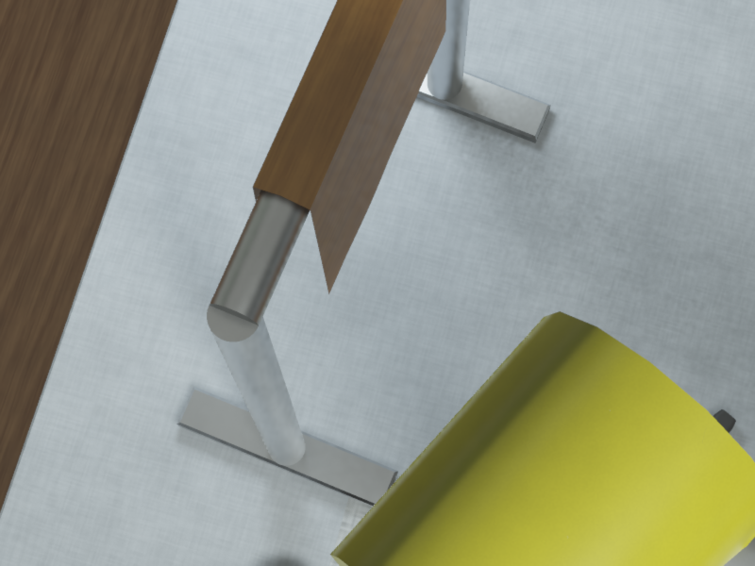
**Question:** Length of the straight line joining point (40, 209) and point (323, 91), in inches? Reply in plain English.
**Answer:** They're about 56 inches apart.

**Question:** Can you tell how far point (512, 524) is from the camera, in inches? Reply in plain English.
**Answer:** Close to 21 inches.

**Question:** Is point (336, 17) nearer the camera than point (440, 105), or is it the reverse? Reply in plain English.
**Answer:** I'd say point (336, 17).

**Question:** Let me know how far beyond point (445, 35) point (40, 209) sits along the viewing direction. Report lengths in inches. Reply in plain English.
**Answer:** I'd say 40 inches.

**Question:** Taking 16 inches as the threshold, is point (556, 484) beyond it from the camera? (Y/N)
**Answer:** Y

**Question:** What's the distance to point (323, 91) from the camera position, in inches? Reply in plain English.
**Answer:** That's 35 inches.

**Question:** If I drew a straight line from point (440, 105) to point (556, 484), how long would it be, in inches? Reply in plain English.
**Answer:** I'd say 33 inches.

**Question:** Not the pixel distance, the real one: how far is point (445, 35) from point (336, 17), in inches? Reply in plain English.
**Answer:** That's roughly 13 inches.

